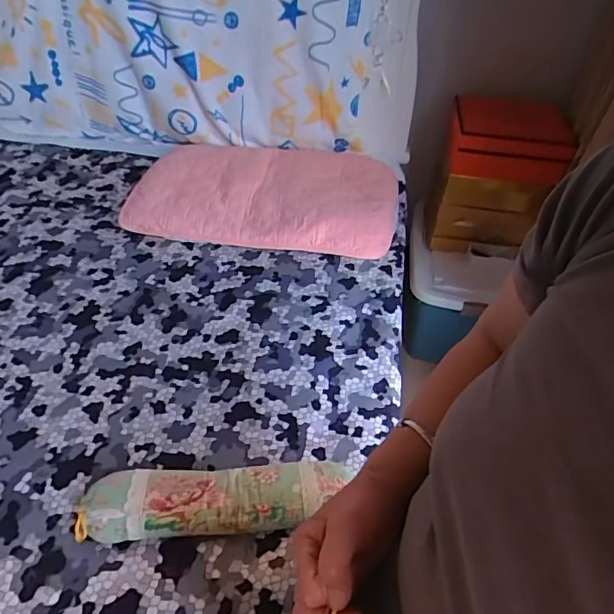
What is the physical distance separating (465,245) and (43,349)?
130.9 cm

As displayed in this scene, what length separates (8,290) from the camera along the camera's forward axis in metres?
1.09

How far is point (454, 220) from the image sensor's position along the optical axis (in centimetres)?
159.6

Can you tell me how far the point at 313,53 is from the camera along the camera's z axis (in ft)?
4.59

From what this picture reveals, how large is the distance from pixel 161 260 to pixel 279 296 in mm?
321

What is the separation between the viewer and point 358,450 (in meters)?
0.82

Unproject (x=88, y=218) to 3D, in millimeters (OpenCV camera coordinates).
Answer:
(-597, -242, 1333)

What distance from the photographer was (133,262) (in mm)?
1170

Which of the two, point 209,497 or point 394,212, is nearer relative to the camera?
point 209,497

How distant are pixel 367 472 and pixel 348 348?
0.62m

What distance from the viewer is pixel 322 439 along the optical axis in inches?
32.59

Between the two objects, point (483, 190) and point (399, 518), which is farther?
point (483, 190)

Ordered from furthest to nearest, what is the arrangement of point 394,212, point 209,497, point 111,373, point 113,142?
point 113,142, point 394,212, point 111,373, point 209,497

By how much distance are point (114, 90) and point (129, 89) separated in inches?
2.15

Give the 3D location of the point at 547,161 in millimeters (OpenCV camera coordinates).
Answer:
(744, -449, 1507)

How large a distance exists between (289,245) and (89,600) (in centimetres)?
80.9

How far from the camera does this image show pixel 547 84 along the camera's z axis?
1383 millimetres

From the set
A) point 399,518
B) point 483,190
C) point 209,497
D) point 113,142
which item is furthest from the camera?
point 113,142

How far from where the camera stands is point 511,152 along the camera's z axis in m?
1.45

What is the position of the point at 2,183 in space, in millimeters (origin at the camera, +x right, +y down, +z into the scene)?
(-939, -381, 1504)

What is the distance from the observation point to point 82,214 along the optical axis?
1.35 meters

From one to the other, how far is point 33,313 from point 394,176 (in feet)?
3.56

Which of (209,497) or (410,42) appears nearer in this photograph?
(209,497)
